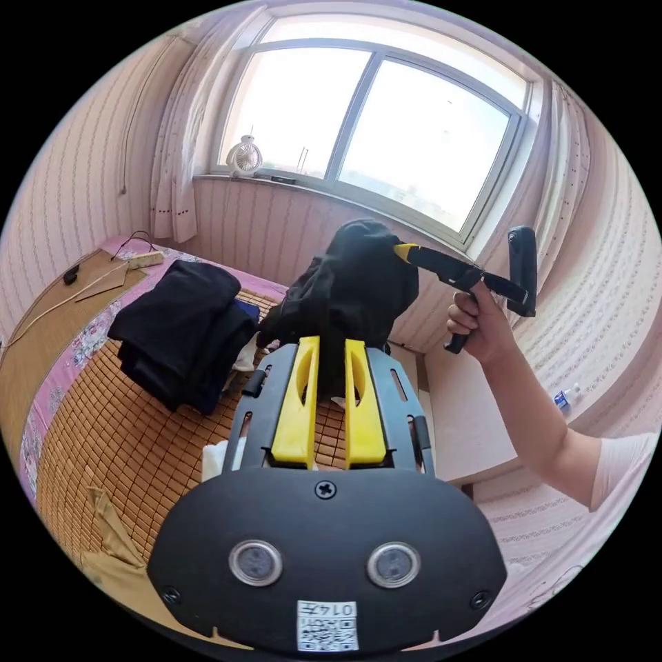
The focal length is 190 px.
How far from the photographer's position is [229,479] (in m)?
0.045

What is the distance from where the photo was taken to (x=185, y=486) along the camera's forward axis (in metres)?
0.235

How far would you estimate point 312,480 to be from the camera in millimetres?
48

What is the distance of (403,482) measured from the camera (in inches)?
1.84

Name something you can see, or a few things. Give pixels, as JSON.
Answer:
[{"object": "dark garment", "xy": [358, 276]}]
